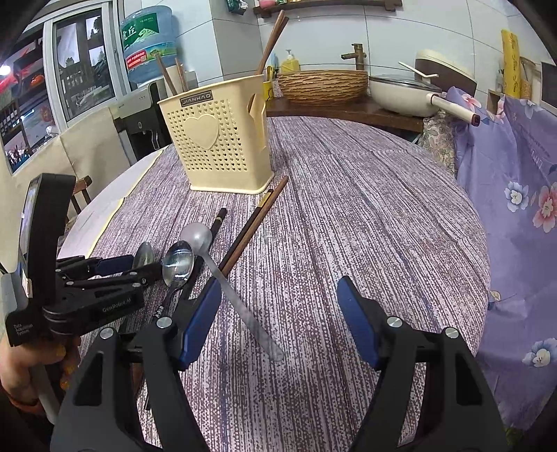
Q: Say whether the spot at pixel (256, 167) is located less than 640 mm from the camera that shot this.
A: Yes
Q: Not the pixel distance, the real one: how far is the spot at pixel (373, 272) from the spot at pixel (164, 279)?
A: 19 cm
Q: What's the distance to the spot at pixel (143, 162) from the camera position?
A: 50 cm
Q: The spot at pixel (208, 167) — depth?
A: 29 cm
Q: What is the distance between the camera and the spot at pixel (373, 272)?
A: 17 cm
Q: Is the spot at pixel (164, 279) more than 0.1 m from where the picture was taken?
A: Yes
